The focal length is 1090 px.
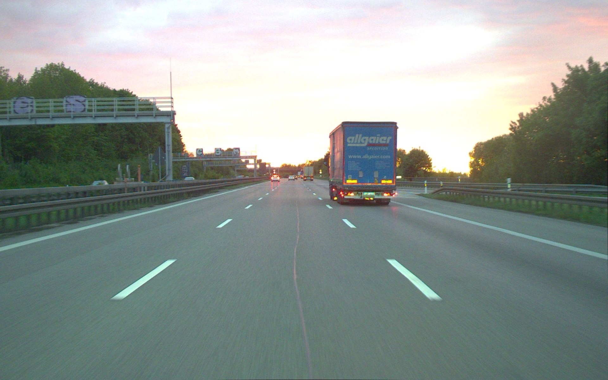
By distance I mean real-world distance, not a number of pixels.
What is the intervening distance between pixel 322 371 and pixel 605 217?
25.8 meters

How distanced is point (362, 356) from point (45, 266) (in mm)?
9940

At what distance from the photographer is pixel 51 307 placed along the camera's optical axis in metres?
12.4

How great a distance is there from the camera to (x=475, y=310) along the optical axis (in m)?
12.3

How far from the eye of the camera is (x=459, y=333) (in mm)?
10360

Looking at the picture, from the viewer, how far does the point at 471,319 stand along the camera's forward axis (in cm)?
1145

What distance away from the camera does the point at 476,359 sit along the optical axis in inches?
352

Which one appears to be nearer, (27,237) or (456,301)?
(456,301)

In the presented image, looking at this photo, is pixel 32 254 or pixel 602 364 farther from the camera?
pixel 32 254

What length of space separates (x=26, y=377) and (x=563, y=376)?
13.3 ft

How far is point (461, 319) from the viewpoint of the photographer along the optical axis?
11412 mm

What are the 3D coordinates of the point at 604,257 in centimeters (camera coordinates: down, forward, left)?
(128, 1965, -548)

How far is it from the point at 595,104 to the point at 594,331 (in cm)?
7205

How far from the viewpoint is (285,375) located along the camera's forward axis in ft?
26.9

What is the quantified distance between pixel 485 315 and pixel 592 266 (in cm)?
665

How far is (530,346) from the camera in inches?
381

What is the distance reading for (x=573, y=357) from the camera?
9.10 metres

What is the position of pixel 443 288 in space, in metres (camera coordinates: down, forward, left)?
(1.36, 14.50, -1.89)

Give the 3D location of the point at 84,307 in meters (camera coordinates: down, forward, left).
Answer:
(1.38, 12.36, 2.48)

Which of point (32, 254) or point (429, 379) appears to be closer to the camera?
point (429, 379)

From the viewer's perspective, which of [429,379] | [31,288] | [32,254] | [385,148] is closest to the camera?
[429,379]

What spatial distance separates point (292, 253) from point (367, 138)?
30217 mm

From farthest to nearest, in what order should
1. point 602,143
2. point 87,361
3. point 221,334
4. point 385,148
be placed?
point 602,143
point 385,148
point 221,334
point 87,361
